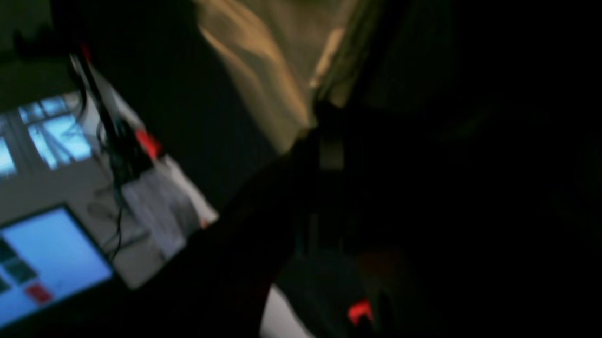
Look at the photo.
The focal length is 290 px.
Quick one: how much further out is pixel (46, 163) than pixel (69, 289)? A rough figure will do. Answer in a sentence.
Pixel (46, 163) is more remote from the camera than pixel (69, 289) by 1.02m.
Find out if pixel (114, 114) is farther than 0.3m from the camera
Yes.
If I'm looking through this camera, how far away is pixel (27, 285)? A rough figure will do. Answer in a sentence.
Measured from the camera, pixel (27, 285) is 0.77m away.
From the camera, how far is pixel (222, 181)? A rough figure will do. Answer in a sentence.
Along the camera's viewing axis, pixel (222, 181) is 0.29m out.
